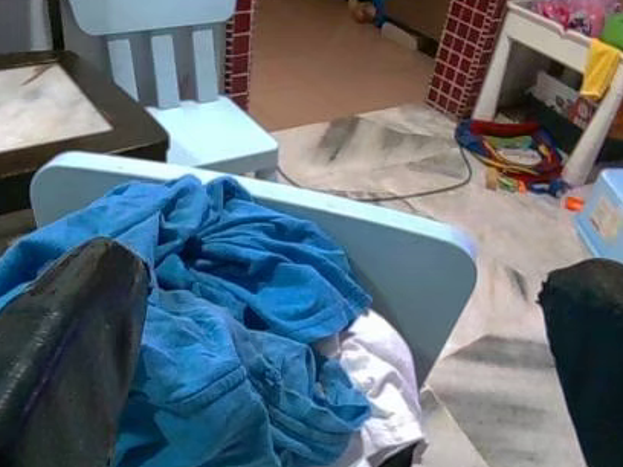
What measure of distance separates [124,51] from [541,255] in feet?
3.563

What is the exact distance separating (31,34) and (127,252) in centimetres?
129.7

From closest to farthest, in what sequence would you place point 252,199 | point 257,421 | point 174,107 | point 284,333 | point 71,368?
point 71,368
point 257,421
point 284,333
point 252,199
point 174,107

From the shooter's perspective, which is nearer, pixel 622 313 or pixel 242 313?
pixel 622 313

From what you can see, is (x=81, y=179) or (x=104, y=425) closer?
(x=104, y=425)

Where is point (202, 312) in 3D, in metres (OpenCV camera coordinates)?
(-0.059, 0.042, 0.330)

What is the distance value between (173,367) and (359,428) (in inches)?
4.50

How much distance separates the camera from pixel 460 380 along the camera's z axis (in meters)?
1.233

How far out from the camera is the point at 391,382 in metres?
0.395

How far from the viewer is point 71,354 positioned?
0.228 ft

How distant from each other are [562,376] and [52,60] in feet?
3.987

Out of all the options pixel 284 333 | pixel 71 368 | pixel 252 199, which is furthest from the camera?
pixel 252 199

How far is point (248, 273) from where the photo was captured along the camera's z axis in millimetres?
397

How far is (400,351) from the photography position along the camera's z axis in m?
0.445

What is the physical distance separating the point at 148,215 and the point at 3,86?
83.8 cm

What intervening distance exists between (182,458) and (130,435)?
0.027 metres

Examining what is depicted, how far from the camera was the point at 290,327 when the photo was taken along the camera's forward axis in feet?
1.196

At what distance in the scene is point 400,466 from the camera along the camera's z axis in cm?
35.7

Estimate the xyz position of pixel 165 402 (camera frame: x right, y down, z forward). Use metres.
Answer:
(-0.068, 0.078, 0.283)

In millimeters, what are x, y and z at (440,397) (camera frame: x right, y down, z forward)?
(248, 319, 1194)

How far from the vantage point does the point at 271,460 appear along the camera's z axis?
11.89 inches

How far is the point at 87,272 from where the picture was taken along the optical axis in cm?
8.1

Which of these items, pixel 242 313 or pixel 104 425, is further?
pixel 242 313
